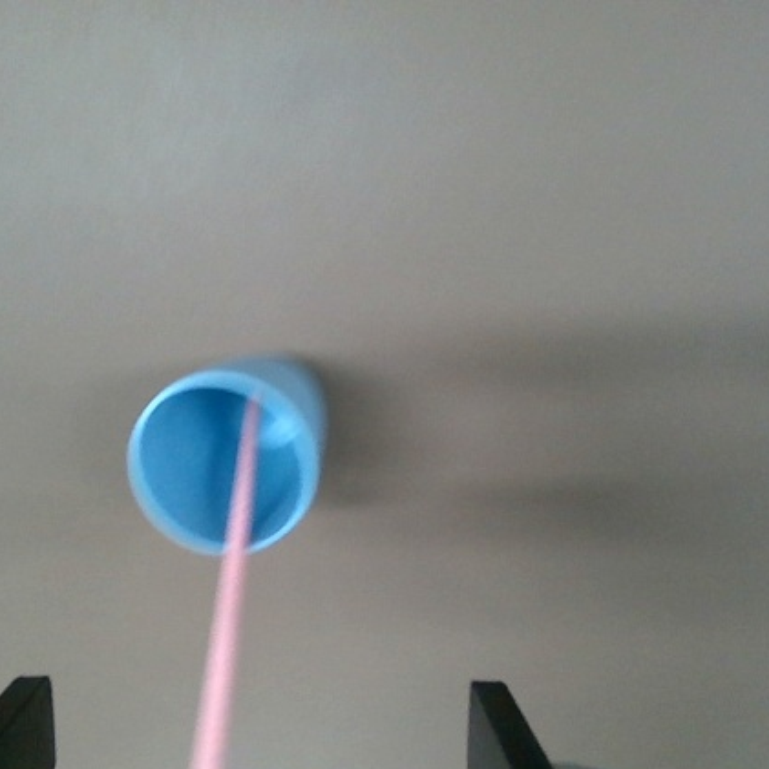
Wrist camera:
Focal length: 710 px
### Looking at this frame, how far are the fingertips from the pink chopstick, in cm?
Approximately 11.9 centimeters.

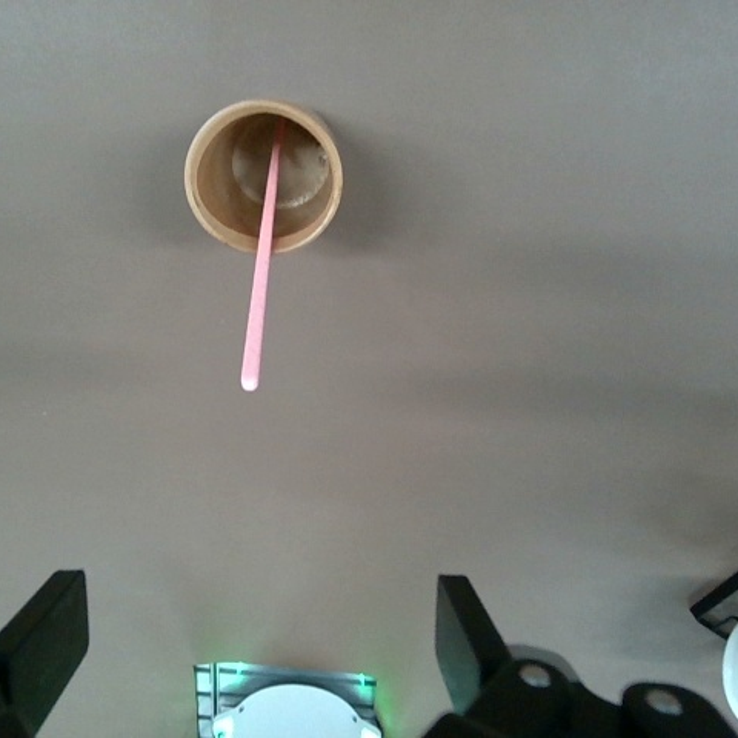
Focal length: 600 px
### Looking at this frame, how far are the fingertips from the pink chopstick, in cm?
Approximately 17.8 centimeters.

